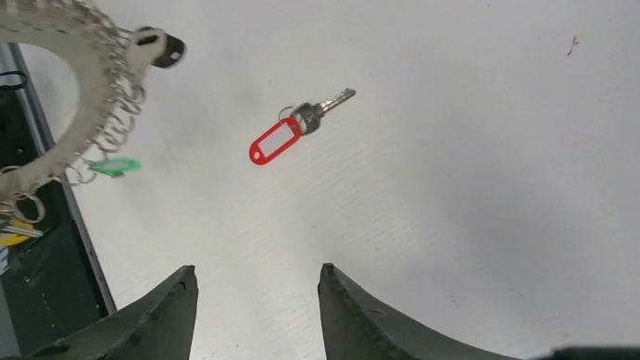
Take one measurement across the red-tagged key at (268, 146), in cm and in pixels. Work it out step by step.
Real span ≈ 4.8 cm
Opposite edges: (251, 160), (297, 123)
Apparent span = √((297 - 251)² + (160 - 123)²) = 59 px
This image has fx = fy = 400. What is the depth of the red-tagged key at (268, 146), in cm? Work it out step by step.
Depth = focal length · real span / apparent span = 400 · 4.8 / 59 = 32.5 cm
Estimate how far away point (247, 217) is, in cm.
33.1
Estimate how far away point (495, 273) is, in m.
0.25
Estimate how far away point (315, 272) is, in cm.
30.3
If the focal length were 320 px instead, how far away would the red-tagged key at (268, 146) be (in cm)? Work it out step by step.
Depth = focal length · real span / apparent span = 320 · 4.8 / 59 = 26.0 cm
